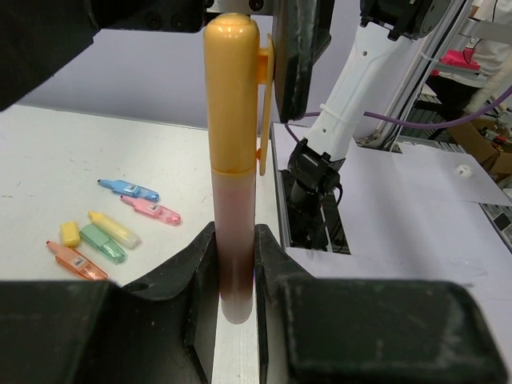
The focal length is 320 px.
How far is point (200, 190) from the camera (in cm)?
61.1
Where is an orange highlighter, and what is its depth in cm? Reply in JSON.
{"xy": [237, 66], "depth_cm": 7.9}
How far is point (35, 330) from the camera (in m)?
0.032
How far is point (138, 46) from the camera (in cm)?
67.7
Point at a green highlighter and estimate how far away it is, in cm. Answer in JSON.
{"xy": [91, 234], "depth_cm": 48.5}
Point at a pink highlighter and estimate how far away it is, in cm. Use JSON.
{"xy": [145, 207], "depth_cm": 54.4}
